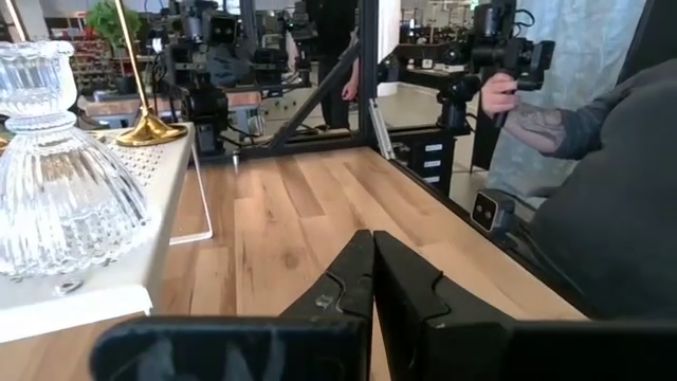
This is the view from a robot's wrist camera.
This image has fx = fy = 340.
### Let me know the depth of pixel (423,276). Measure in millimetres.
~74 mm

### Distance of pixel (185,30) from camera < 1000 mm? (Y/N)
Y

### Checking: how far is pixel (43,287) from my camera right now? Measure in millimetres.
~143 mm

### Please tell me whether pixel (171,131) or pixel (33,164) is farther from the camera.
Pixel (171,131)

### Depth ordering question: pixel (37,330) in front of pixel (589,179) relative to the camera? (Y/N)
Y

